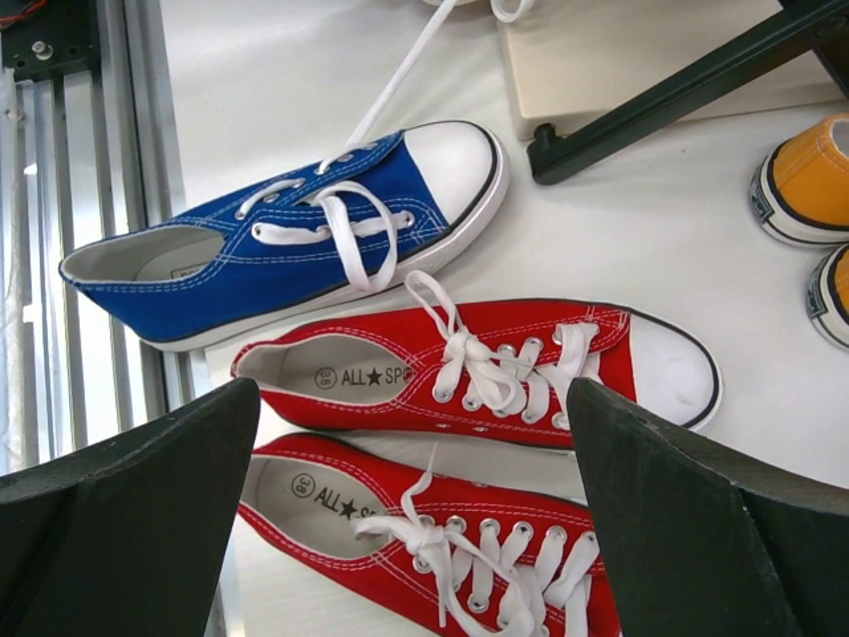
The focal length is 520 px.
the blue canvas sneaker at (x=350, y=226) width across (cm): 7.8
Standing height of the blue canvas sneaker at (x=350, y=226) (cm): 7.2
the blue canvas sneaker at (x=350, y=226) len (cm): 23.8
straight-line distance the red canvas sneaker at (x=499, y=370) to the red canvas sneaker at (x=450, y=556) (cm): 8.8
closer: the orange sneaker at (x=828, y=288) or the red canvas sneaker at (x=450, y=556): red canvas sneaker
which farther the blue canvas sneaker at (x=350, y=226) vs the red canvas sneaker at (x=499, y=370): blue canvas sneaker
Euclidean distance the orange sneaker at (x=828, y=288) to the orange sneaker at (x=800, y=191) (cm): 5.7
